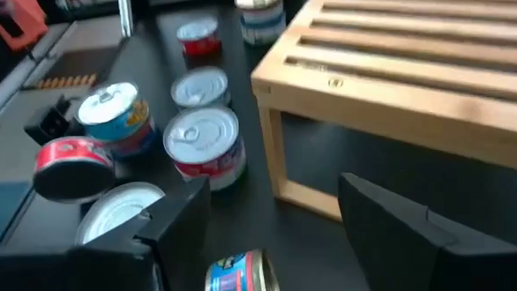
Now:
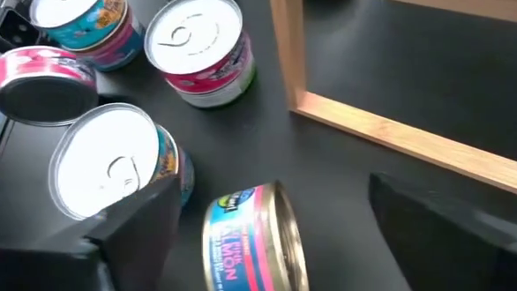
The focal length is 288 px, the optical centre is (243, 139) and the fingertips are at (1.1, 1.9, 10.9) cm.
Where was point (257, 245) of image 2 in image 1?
out of view
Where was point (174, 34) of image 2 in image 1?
[186, 133]
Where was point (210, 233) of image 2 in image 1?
[211, 285]
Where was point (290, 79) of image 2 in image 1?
[274, 172]
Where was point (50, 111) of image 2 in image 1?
[74, 189]
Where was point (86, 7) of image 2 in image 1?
[121, 111]
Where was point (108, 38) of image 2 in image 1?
[132, 134]
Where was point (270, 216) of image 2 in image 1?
[258, 271]
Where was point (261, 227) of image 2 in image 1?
[252, 280]
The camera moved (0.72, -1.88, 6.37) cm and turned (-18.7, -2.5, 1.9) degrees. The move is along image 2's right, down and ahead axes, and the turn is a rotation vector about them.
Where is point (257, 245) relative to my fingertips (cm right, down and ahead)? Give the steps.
Match in image 1: out of view, so can't triangulate
Depth by eye ≈ 15.1 cm
Right of the camera = (x − centre x) × depth / focal length = (257 − 243) × 15.1 / 288 = 0.7 cm
Down from the camera = (y − centre y) × depth / focal length = (245 − 139) × 15.1 / 288 = 5.6 cm
Offset = (right, down, depth) − fingertips = (0.7, 5.6, 15.1) − (1.1, 1.9, 10.9) = (-0.4, 3.7, 4.2) cm
Is that point where the fingertips would close? no
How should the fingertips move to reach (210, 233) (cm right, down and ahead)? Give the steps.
Match in image 1: (211, 285)
Lens distortion: small
Without the rotation = (211, 285) rotated by (18.7, 2.5, -1.9) degrees = (229, 181)
Shift in y = 181 − 233 = -52 px
Pixels from centre = 181 − 139 = 42 px
Depth = (focal length × move down − pixels from centre × move ahead) / shift = (288 × (-1.88) − 42 × 6.37) / (-52) = (-541.44 − 267.54) / (-52) = -808.98 / (-52) = 15.6 cm
Right of the camera = (x − centre x) × depth / focal length = (210 − 243) × 15.6 / 288 = -1.8 cm
Down from the camera = (y − centre y) × depth / focal length = (233 − 139) × 15.6 / 288 = 5.1 cm
Offset = (right, down, depth) − fingertips = (-1.8, 5.1, 15.6) − (1.1, 1.9, 10.9) = (-2.9, 3.2, 4.7) cm
Is that point where the fingertips would close? no
